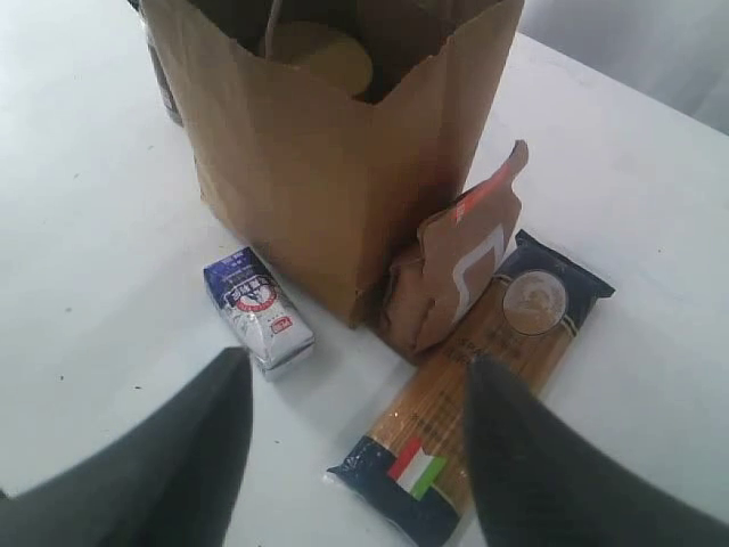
Q: In this picture, how far from the camera is the point at [178, 119]?
A: I'd say 616 millimetres.
Q: Depth of the point at [648, 413] minus depth of the point at [49, 508]?
A: Close to 400 millimetres.
Q: Depth of the tan round lid at [325, 51] from the viewer?
A: 451 millimetres.
Q: Range to the point at [245, 81]?
A: The point at [245, 81] sits about 317 millimetres away.
Q: From the camera, how far is the point at [428, 283]?
A: 392 millimetres.
